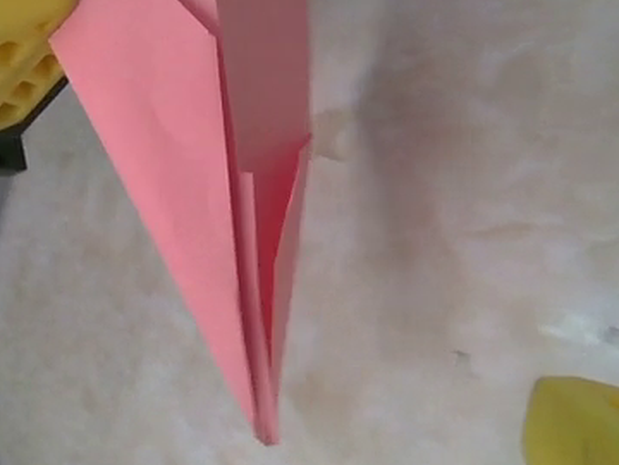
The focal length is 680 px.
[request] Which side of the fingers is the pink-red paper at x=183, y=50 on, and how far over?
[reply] 1.2 centimeters to the left
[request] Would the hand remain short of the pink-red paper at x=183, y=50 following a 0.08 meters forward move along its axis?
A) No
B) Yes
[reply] B
